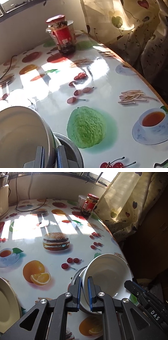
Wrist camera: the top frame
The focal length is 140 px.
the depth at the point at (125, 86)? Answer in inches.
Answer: 11.7 inches
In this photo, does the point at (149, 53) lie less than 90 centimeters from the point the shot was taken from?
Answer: yes
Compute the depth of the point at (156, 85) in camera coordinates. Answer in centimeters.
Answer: 61.1 centimeters
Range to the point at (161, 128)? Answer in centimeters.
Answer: 20.5 centimeters
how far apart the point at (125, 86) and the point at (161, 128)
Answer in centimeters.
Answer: 12.1 centimeters
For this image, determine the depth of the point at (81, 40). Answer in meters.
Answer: 0.557 meters
